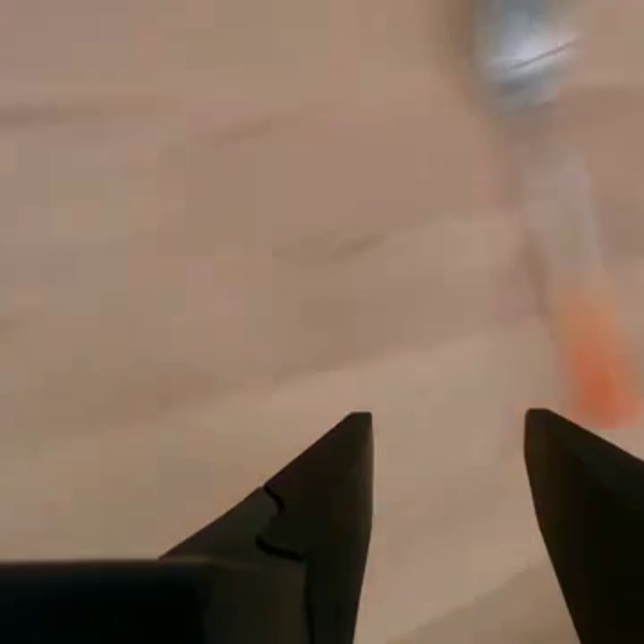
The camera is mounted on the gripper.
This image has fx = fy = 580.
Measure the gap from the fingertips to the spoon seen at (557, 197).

The spoon seen at (557, 197) lies roughly 18.3 cm from the fingertips.

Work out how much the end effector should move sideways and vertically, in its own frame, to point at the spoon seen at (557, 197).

To center the spoon seen at (557, 197) on the tool axis, the gripper moves 6.4 cm right and 2.1 cm up.

